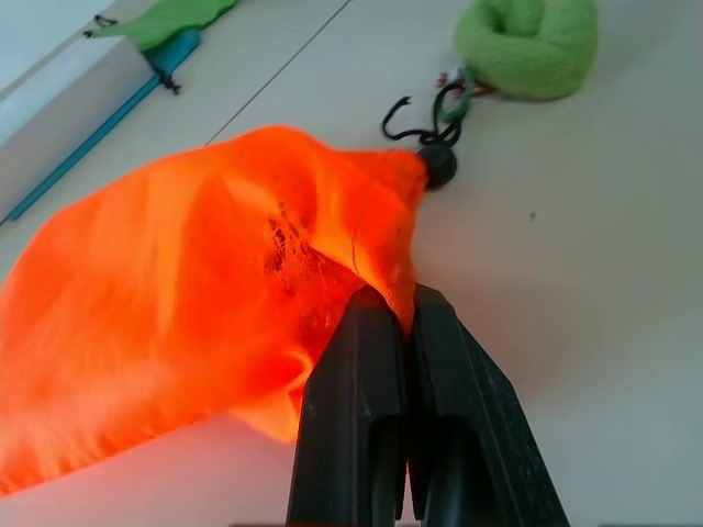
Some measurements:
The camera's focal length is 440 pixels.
1. Report the depth value at the spot at (x=374, y=145). In m, please.
0.20 m
2. Which one is farther, camera-wise: the spot at (x=124, y=478) or the spot at (x=310, y=405)?
The spot at (x=124, y=478)
3. The spot at (x=159, y=347) vs the spot at (x=55, y=194), which is nearer the lens?
The spot at (x=159, y=347)
4. Depth check: is the spot at (x=97, y=342) in front of the spot at (x=100, y=133) from the camera's point of view?
Yes
5. What's the 3D distance the spot at (x=100, y=133) to the spot at (x=159, y=347) (m)?
0.26 m
6. Quick check: how far is the spot at (x=55, y=194) from the spot at (x=124, y=478) (m)?
0.23 m
